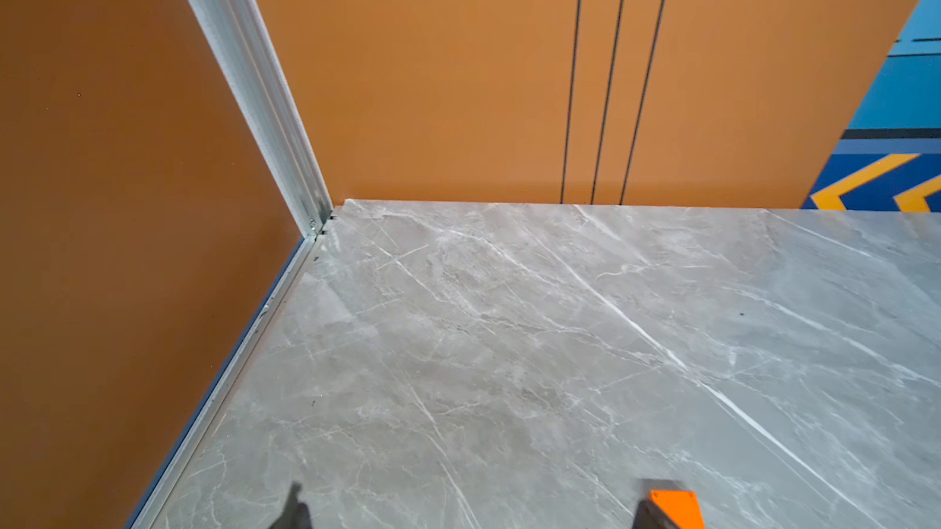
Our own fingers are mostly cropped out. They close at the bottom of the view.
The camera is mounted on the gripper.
The along-axis distance from the fingertips to the orange block works out to 0.113 m.
Seen from the wrist camera, the orange block is offset from the fingertips by 0.134 m to the right.
